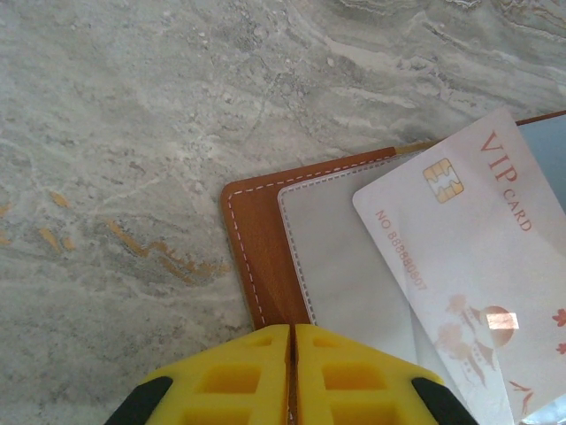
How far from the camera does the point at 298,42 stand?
11.0 cm

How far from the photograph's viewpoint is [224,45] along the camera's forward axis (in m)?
0.102

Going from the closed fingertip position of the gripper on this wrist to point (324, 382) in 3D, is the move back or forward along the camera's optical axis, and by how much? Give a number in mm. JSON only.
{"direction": "back", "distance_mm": 31}

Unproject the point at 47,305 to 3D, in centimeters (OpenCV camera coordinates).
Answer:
(-5.6, 2.2, 8.1)

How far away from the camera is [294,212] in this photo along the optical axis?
10.0cm

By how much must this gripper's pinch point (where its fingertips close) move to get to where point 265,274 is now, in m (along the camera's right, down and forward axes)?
(-0.007, -0.018, 0.003)

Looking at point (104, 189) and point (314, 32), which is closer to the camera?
point (104, 189)

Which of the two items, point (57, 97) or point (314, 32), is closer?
point (57, 97)

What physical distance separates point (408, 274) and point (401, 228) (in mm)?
14

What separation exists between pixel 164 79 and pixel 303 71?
0.043m

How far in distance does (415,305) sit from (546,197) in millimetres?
53

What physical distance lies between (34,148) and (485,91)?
152mm

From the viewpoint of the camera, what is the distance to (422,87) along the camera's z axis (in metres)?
0.125

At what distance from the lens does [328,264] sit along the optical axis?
0.329 feet

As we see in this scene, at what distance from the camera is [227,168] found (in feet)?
0.322

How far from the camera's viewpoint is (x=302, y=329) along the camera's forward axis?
0.275ft

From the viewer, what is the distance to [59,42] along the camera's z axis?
88 mm

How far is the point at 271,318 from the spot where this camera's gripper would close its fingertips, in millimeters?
9

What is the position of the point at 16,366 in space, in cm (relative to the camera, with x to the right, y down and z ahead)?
(-6.1, 3.4, 7.7)

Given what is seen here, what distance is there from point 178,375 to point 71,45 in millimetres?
85

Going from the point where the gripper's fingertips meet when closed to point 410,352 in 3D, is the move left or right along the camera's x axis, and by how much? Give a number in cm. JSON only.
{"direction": "right", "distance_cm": 3.6}

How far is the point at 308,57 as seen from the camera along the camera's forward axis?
11.1 centimetres

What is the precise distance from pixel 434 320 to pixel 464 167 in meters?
0.047

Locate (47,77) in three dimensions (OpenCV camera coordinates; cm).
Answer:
(-6.0, -3.4, 8.6)
